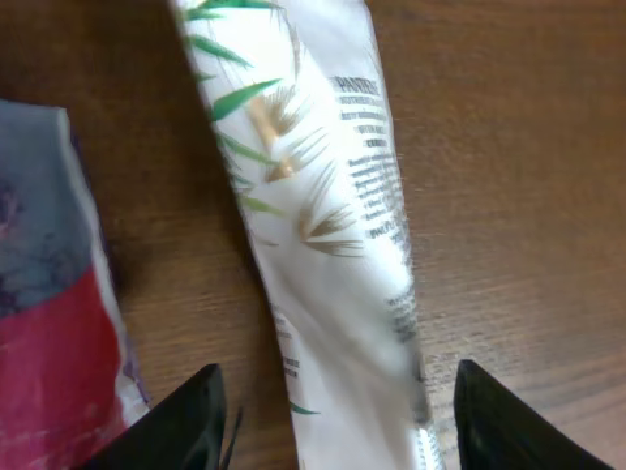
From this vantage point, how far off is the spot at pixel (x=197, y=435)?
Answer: 8.0 centimetres from the camera.
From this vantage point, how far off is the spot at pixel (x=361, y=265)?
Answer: 10.7 centimetres from the camera.
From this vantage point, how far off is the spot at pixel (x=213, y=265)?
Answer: 13.3 centimetres from the camera.
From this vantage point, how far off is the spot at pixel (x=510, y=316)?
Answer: 16.7 centimetres from the camera.
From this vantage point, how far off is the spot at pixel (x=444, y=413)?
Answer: 16.3 centimetres from the camera.
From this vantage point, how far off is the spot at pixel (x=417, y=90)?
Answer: 14.7 centimetres from the camera.
